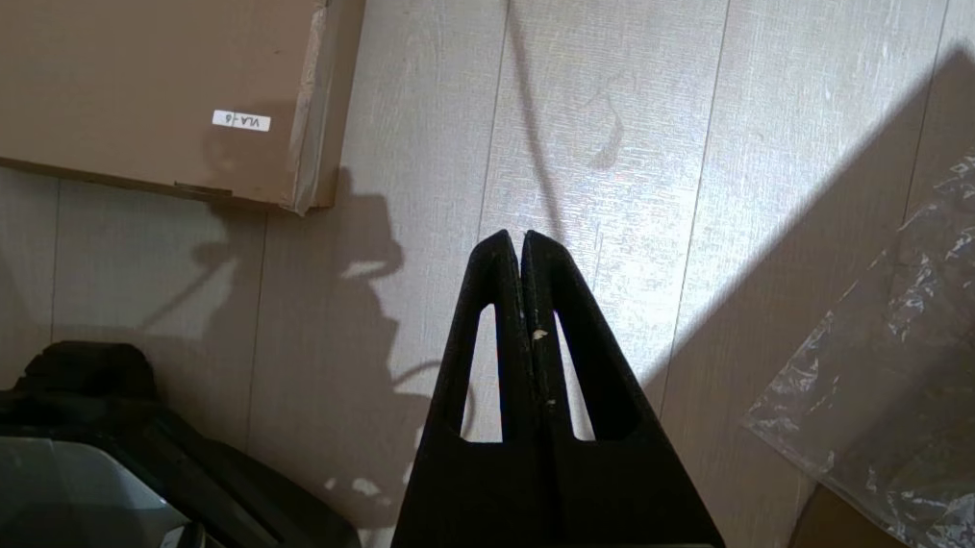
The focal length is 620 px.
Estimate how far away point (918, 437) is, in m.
0.592
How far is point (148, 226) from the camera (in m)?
0.590
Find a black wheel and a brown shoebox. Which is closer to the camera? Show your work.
Black wheel: pixel (99, 369), depth ≈ 51.1 cm
Brown shoebox: pixel (120, 55), depth ≈ 43.0 cm
Comparison: 43.0 < 51.1
Answer: brown shoebox
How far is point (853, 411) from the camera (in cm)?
59.6
